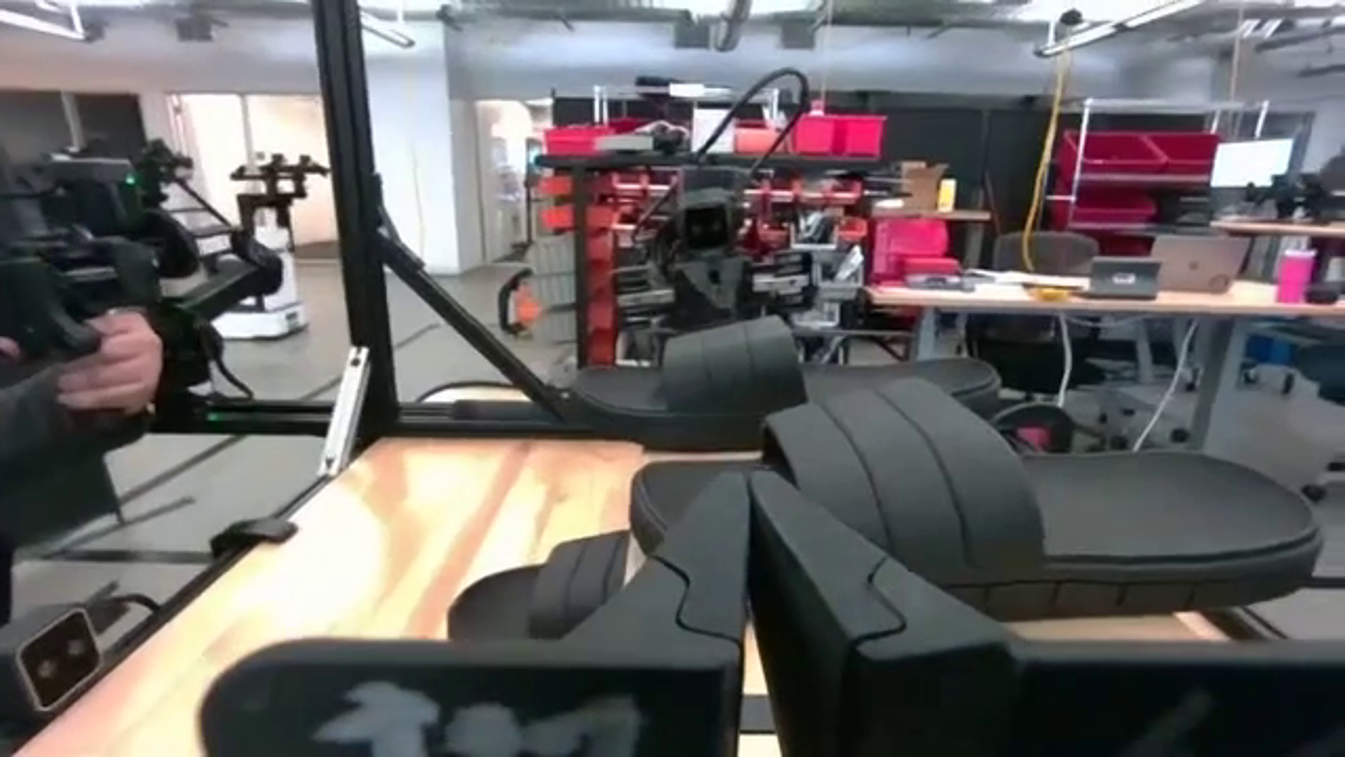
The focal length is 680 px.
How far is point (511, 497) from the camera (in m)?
0.637
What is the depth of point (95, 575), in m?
1.980
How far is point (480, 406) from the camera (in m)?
0.790
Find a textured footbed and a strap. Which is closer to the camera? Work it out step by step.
Textured footbed: at (1180, 535), depth ~ 23.2 cm
Strap: at (730, 364), depth ~ 37.6 cm
Compare the depths: 23.2 < 37.6
Closer to the camera: textured footbed
